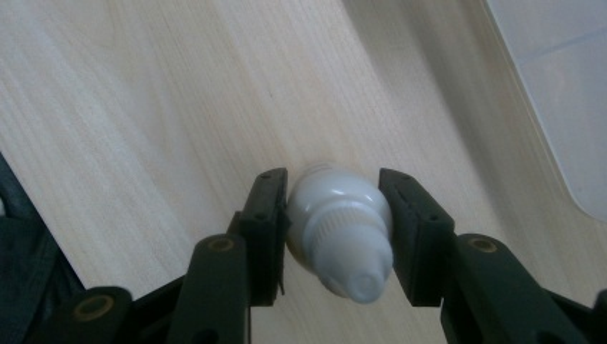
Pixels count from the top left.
Q: Tell me the distance from the viewpoint to the small white bottle @ (341, 232).
1) 73 mm
2) 125 mm
A: 1)
Q: How far away does the surface at (209, 166) sit from the point where this was shot?
1) 136 mm
2) 79 mm
3) 46 mm
A: 1)
Q: Estimate the true distance between the surface at (209, 166) and the small white bottle @ (341, 232).
1) 82 mm
2) 153 mm
A: 1)
